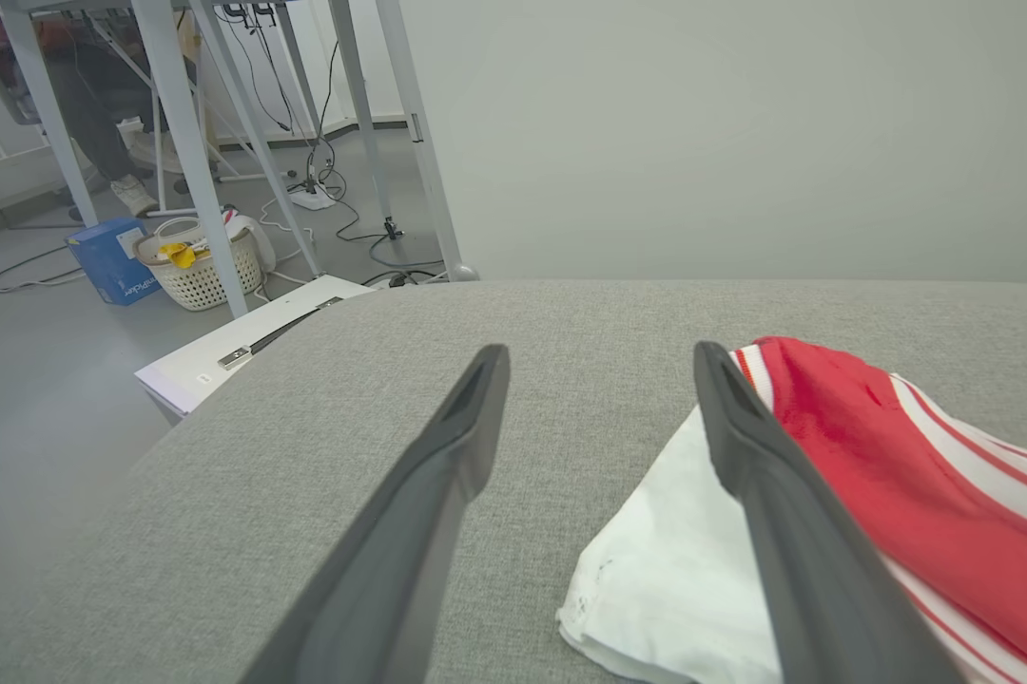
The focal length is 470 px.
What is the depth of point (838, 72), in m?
0.458
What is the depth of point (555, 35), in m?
0.479
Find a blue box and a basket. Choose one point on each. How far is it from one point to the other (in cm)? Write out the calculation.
Blue box: at (109, 270), depth ≈ 102.1 cm
Basket: at (199, 267), depth ≈ 96.2 cm
Offset across the image ≈ 27.5 cm
Depth offset = 102.1 − 96.2 = 5.9 cm
Straight-line distance = √(offset across the image² + depth offset²) = √(27.5² + 5.9²) = 28.1 cm
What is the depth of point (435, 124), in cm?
55.1
